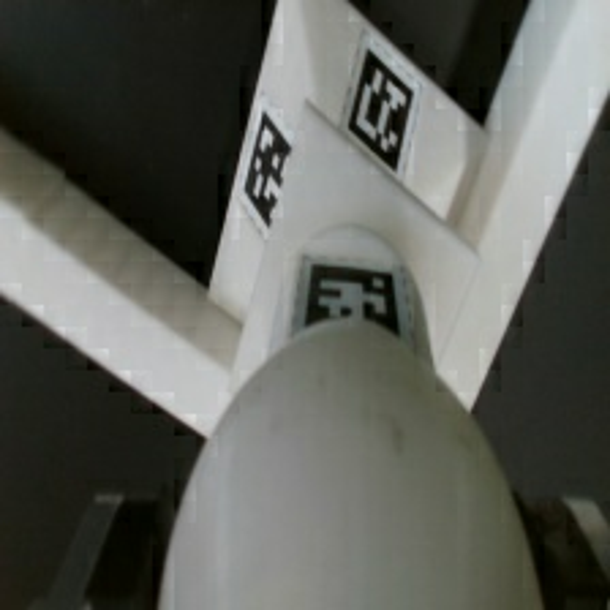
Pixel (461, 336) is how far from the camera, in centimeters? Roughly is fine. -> roughly 16 centimeters
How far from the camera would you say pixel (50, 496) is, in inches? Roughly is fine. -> roughly 9 inches
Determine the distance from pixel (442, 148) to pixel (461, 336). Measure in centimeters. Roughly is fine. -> roughly 4 centimeters
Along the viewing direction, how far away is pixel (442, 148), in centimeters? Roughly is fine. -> roughly 16 centimeters
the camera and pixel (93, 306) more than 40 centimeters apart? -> no
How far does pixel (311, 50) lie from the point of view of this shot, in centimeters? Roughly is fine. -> roughly 15 centimeters
